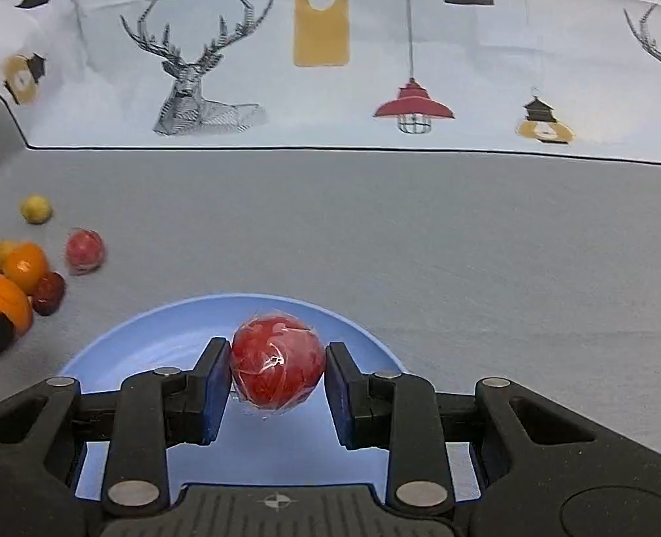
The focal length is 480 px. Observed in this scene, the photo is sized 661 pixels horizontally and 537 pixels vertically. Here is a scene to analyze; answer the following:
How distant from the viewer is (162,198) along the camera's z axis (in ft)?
1.303

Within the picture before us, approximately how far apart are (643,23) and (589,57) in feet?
0.324

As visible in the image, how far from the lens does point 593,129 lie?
17.57 inches

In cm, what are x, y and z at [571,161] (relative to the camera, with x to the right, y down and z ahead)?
(23.0, -9.6, 41.6)

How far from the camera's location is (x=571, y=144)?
16.98 inches

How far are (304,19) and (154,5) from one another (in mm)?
189

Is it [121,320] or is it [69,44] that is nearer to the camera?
[121,320]

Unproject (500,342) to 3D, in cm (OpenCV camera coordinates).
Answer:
(10.0, 4.4, 27.5)

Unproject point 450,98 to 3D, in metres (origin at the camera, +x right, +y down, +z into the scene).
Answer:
(0.127, -0.172, 0.476)

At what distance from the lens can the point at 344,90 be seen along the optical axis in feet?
1.606

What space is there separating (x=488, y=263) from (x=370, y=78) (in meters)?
0.263

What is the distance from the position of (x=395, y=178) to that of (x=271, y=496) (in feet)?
1.199

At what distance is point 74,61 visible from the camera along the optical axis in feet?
1.735

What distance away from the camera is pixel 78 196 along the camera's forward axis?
40.5 centimetres

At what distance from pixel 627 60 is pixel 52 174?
64.5 centimetres

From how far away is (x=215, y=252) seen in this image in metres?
0.346

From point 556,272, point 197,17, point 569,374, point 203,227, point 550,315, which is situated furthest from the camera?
point 197,17

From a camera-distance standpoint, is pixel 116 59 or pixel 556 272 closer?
pixel 556 272

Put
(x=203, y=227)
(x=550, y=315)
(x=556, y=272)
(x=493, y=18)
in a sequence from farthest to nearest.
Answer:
(x=493, y=18) > (x=203, y=227) > (x=556, y=272) > (x=550, y=315)

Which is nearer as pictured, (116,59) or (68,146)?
(68,146)

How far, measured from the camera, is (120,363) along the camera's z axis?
256 mm

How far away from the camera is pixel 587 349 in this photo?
0.872ft

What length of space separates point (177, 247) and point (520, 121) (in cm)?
35.2
